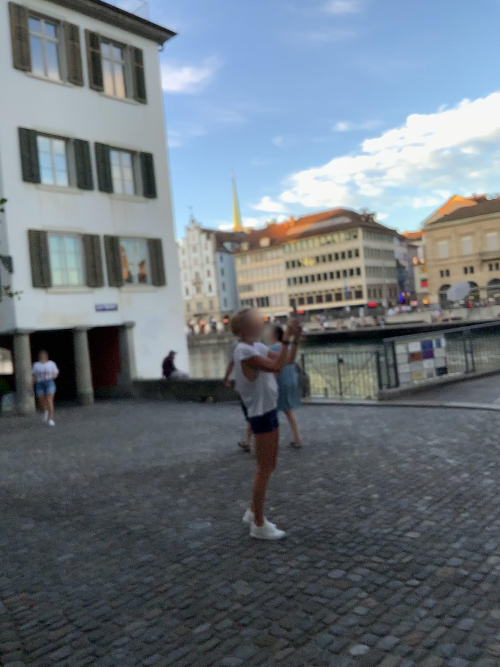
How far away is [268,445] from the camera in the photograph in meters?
3.94

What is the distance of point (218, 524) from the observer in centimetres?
430

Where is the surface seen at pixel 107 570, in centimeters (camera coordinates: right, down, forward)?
(-93, 160, 369)

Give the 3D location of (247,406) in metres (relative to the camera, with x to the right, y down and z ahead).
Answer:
(-0.01, 0.57, 3.97)

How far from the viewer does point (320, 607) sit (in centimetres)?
294

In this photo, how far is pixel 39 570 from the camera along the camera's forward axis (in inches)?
151

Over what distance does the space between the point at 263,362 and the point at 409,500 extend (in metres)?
1.79

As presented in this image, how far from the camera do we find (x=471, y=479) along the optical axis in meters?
4.98

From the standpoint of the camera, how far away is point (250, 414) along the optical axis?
3.96 m

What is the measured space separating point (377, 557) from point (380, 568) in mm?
145

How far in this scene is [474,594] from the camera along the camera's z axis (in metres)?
2.96

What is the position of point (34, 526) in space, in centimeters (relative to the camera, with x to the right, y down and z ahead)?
(-183, 170, 478)

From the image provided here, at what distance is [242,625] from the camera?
9.31 feet

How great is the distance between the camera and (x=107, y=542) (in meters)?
4.21
